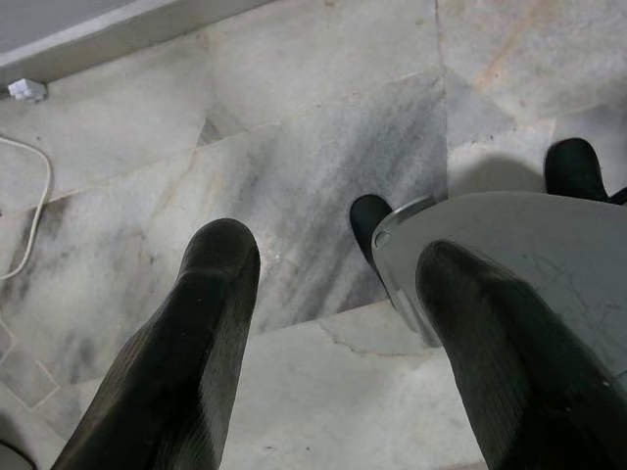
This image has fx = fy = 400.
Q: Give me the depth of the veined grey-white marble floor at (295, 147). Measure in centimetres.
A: That's 63.0 centimetres.
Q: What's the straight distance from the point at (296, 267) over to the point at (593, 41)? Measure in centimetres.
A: 55.6 centimetres
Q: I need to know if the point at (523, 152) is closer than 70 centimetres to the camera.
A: Yes
